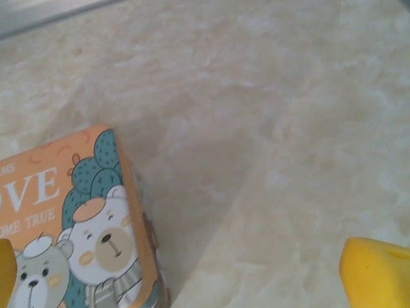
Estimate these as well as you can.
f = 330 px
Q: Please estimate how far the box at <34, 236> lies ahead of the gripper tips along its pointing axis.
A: 86 millimetres
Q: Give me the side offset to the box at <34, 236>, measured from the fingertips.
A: left by 88 millimetres
